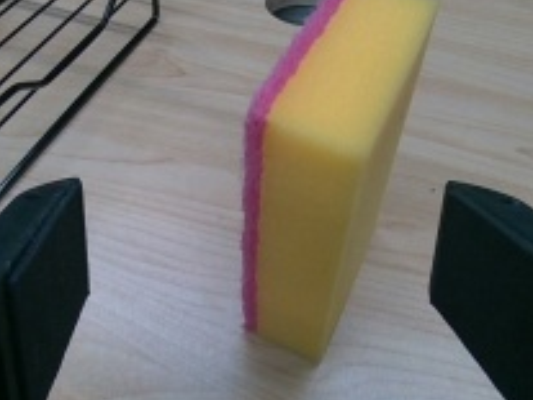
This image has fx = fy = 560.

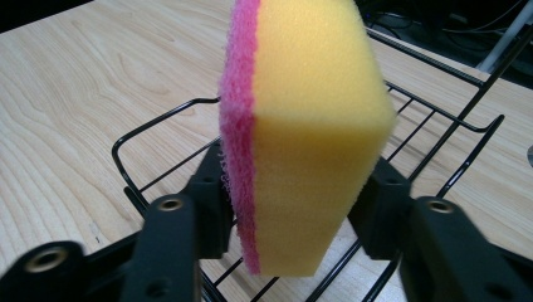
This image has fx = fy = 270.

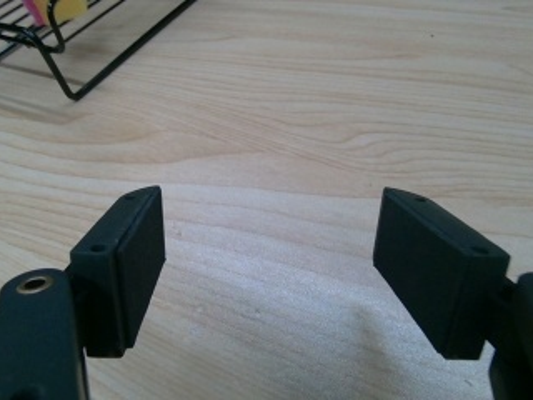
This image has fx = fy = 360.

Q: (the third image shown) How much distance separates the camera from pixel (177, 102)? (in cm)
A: 20.3 cm, roughly.
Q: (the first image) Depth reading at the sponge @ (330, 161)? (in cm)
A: About 12.5 cm from the camera.
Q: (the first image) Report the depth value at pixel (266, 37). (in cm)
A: 32.8 cm, roughly.
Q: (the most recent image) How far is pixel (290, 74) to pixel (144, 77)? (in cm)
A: 9.2 cm or so.
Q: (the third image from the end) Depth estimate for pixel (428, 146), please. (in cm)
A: 27.7 cm.
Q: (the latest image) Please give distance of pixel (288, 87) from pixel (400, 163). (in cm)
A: Estimated: 7.7 cm.
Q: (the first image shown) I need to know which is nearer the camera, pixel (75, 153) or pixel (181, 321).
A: The nearer one is pixel (181, 321).
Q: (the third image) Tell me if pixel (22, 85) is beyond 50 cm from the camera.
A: No.
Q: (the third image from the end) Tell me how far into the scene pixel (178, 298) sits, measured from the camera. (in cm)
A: It's roughly 21.9 cm from the lens.
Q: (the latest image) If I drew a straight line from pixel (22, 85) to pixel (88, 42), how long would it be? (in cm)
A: Somewhere around 5.9 cm.
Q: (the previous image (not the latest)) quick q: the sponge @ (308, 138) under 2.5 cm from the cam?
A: No.
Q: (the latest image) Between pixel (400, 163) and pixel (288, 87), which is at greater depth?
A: It would be pixel (288, 87).
